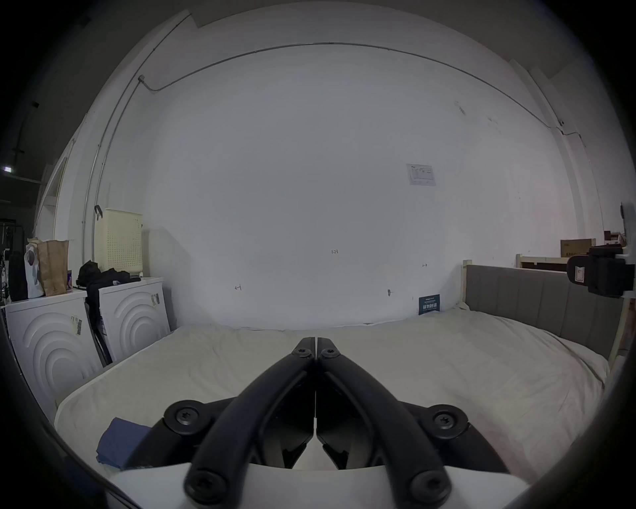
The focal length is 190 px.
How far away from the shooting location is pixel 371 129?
1145mm

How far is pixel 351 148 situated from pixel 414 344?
1.234 m

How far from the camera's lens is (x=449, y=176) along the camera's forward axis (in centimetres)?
114.0

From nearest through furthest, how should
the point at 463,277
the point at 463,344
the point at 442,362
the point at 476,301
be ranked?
the point at 442,362, the point at 463,344, the point at 476,301, the point at 463,277

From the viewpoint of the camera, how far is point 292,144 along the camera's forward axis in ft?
3.785

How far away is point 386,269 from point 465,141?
140.5cm

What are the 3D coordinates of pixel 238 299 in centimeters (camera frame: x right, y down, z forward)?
(-52.8, 28.9, 116.1)

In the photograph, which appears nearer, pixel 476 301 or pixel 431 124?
pixel 476 301

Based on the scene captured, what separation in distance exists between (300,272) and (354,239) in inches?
15.47

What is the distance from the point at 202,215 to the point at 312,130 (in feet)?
3.249

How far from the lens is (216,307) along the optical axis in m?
1.164

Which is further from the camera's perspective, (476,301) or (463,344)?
(476,301)

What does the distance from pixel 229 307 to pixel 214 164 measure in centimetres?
104.7

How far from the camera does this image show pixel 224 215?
116.5cm

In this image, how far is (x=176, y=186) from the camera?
117.1 centimetres

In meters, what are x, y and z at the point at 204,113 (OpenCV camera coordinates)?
(-1.014, -1.263, 1.157)

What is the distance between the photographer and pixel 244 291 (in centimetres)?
116.1

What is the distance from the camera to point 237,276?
3.816 ft

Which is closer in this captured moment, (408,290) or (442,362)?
(442,362)

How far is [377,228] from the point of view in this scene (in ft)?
3.779

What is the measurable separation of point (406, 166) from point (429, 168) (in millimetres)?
204

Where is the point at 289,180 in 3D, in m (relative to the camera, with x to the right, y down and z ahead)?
(-0.186, -0.486, 1.157)

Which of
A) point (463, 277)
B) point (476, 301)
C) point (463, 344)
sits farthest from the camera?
point (463, 277)
